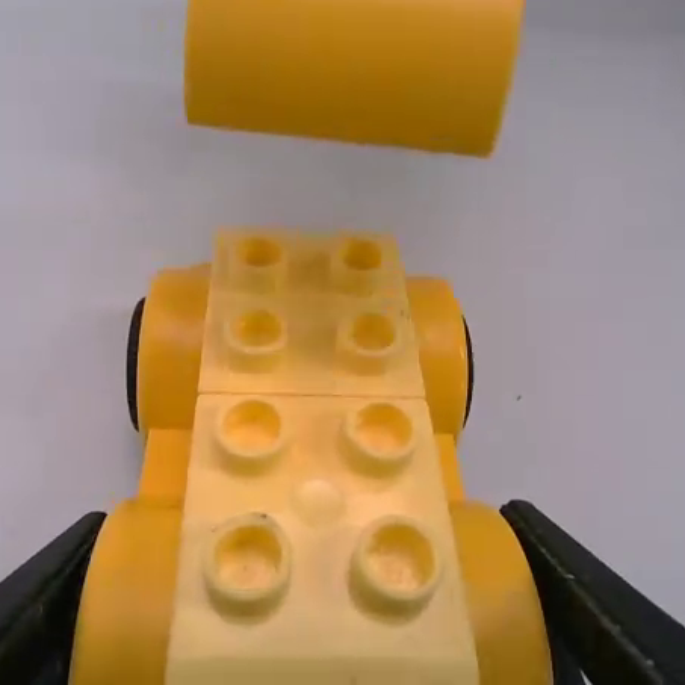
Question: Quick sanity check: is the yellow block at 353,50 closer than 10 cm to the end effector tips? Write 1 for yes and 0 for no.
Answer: 1

